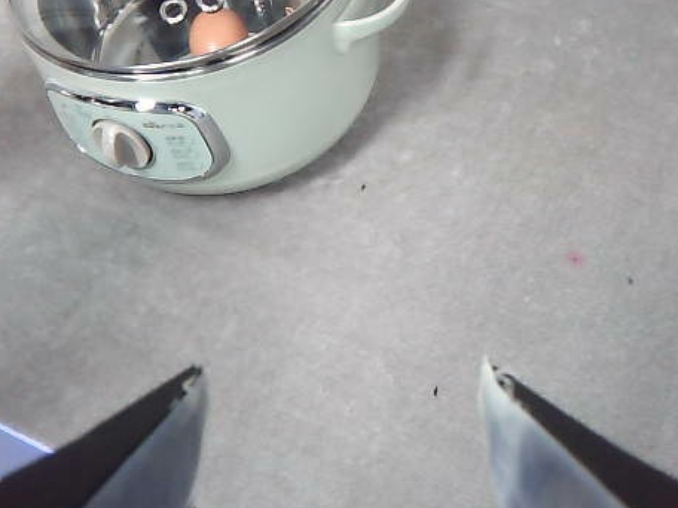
Q: Teleop check: in the wrist view, should I jog up or down to line up with the brown egg, and how far? Reply in plain English.
A: Seen from the wrist camera, the brown egg sits off the gripper axis vertically, at 4.6 centimeters up.
Q: How far must the arm move sideways so the gripper is aligned with the brown egg? Reply in plain English.
A: The horizontal offset in the image from the tool tip to the brown egg is 10.1 centimeters to the left.
Q: From this vantage point, how far off is the brown egg? Reply in plain English.
A: Looking through the camera, the brown egg is about 49.0 centimeters away.
